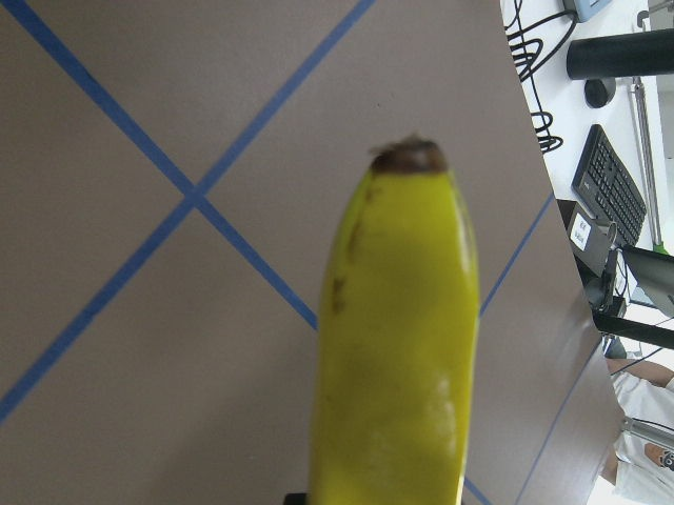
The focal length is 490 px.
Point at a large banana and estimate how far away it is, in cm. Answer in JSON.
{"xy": [398, 299], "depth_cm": 11.8}
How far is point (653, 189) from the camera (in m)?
1.306
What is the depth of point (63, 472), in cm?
31.9
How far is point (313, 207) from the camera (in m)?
0.418
